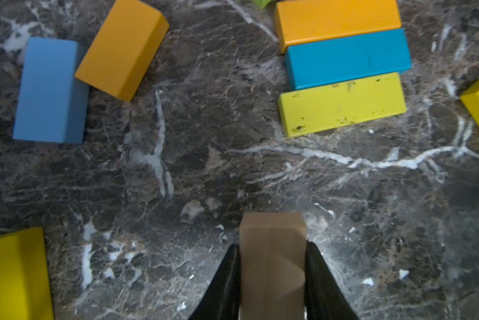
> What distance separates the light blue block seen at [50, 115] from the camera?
~11.8 centimeters.
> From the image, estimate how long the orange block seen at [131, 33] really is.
~5.9 centimeters.
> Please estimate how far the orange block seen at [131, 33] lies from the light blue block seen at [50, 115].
~6.7 centimeters.
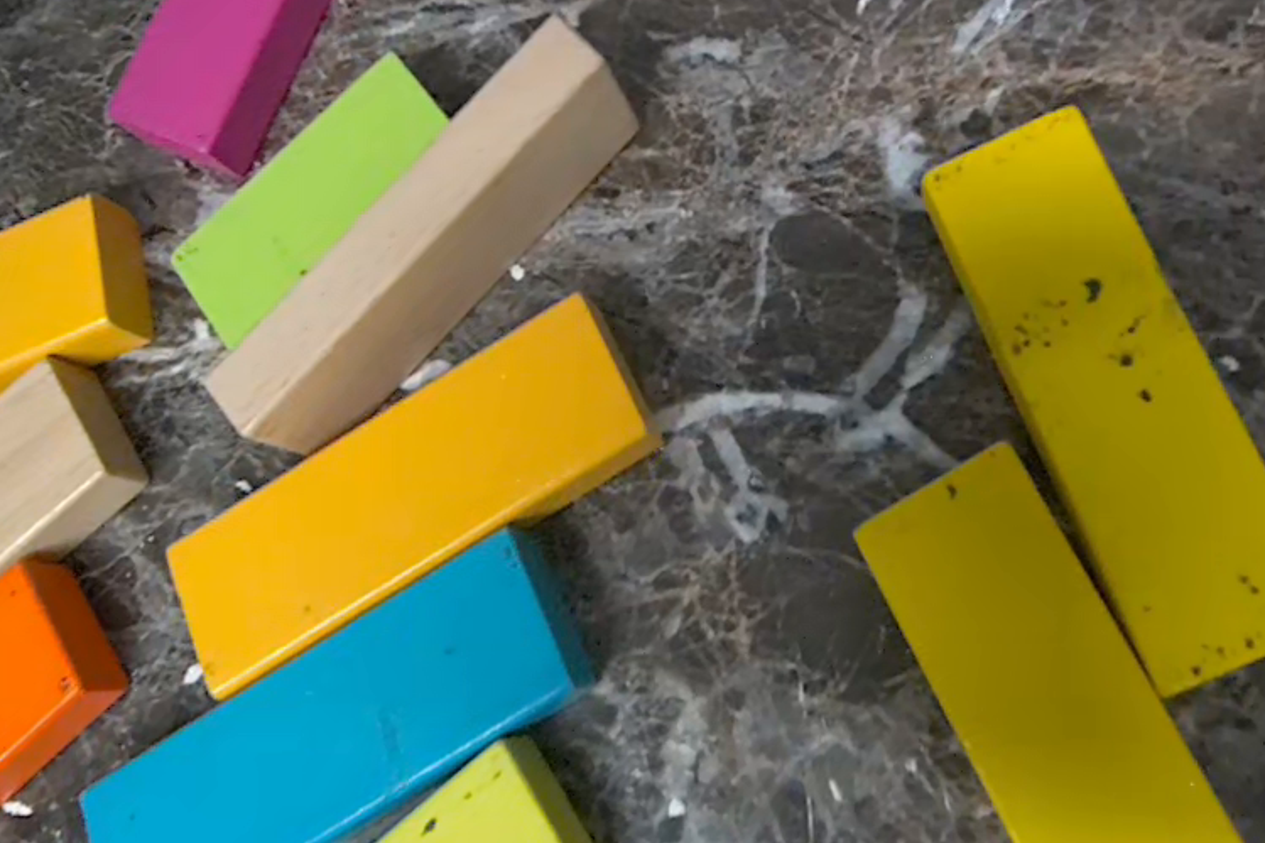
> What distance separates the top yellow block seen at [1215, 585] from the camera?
~17.9 centimeters.
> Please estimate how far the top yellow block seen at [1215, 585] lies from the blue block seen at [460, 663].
~12.6 centimeters.
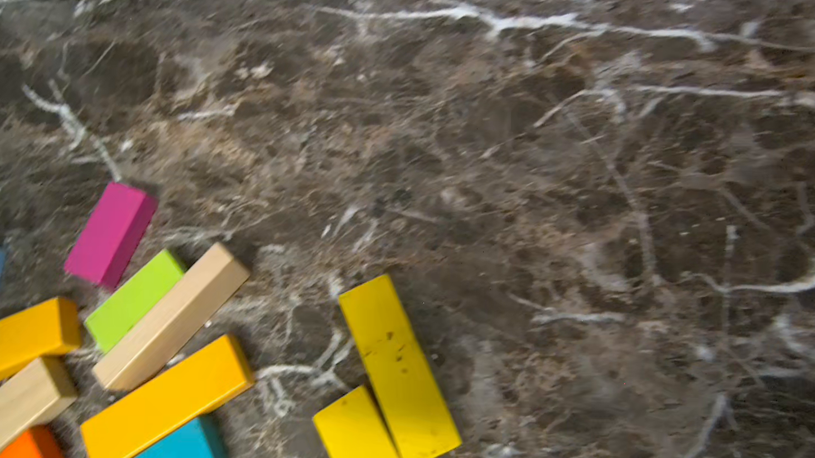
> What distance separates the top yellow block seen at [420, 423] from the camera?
~18.8 centimeters.
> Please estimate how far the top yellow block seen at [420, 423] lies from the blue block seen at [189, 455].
~12.0 centimeters.
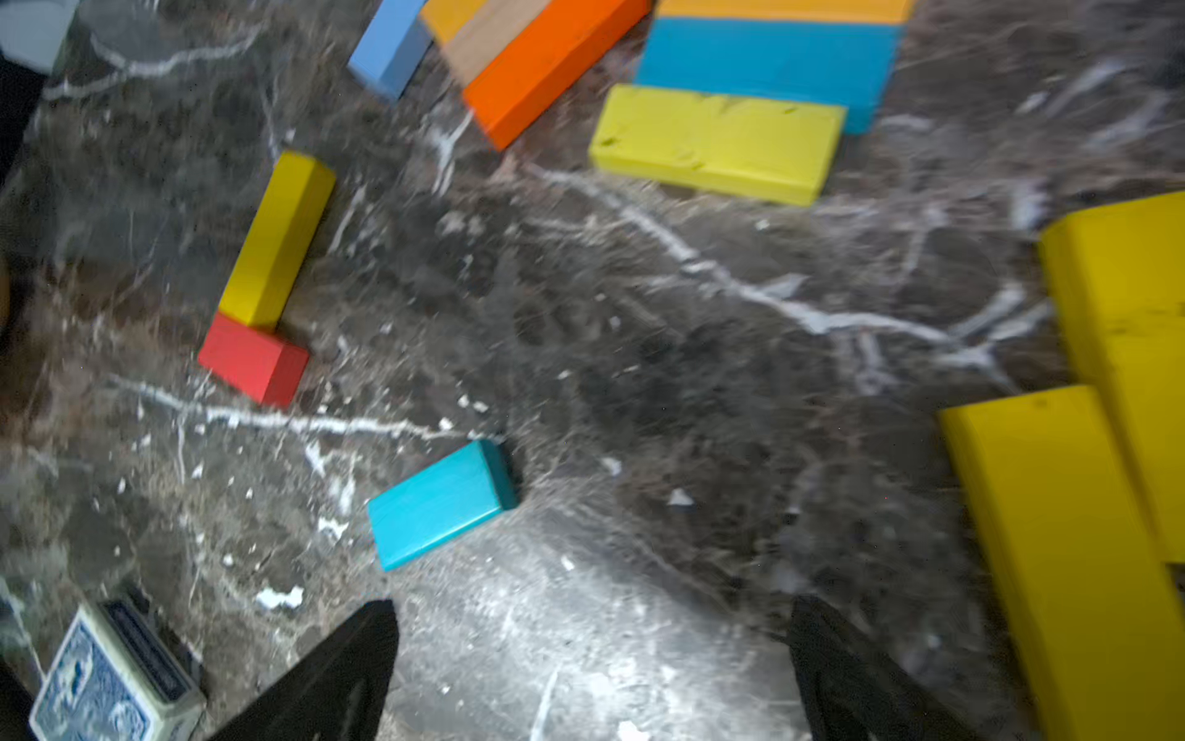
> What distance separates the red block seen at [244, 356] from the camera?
~21.6 centimeters.
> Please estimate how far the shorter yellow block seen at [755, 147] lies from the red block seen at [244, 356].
~25.7 centimeters.
